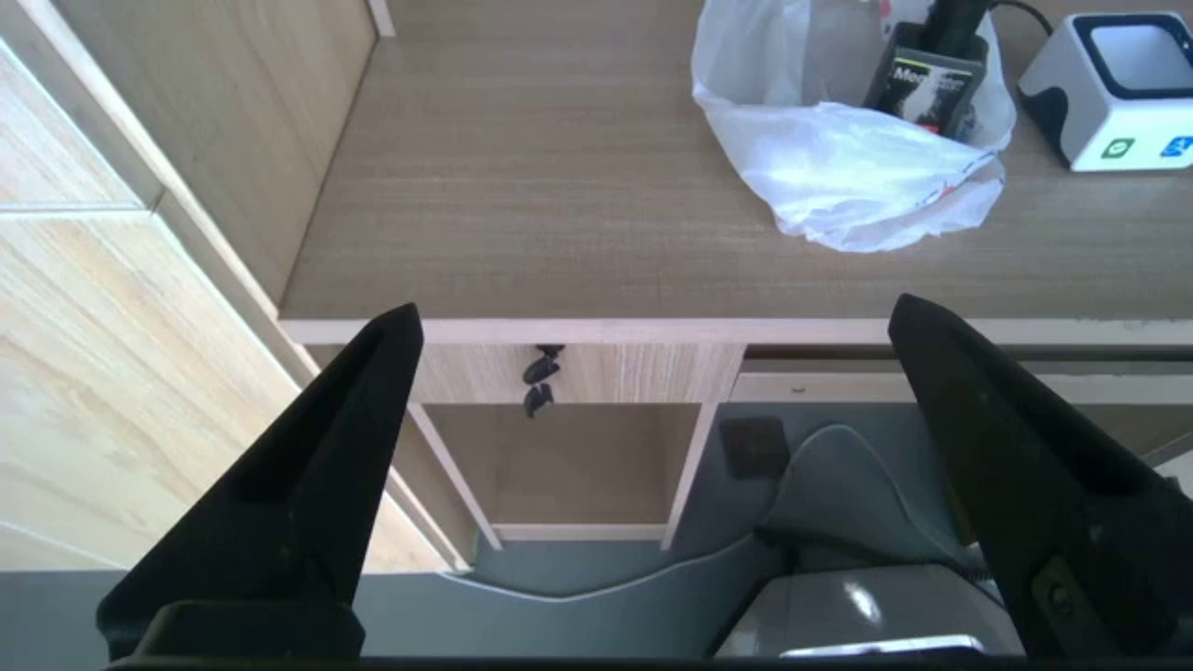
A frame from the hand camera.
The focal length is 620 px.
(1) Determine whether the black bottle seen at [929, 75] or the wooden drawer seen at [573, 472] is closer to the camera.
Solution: black bottle
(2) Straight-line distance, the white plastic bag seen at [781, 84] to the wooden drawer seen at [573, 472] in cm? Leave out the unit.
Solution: 67.1
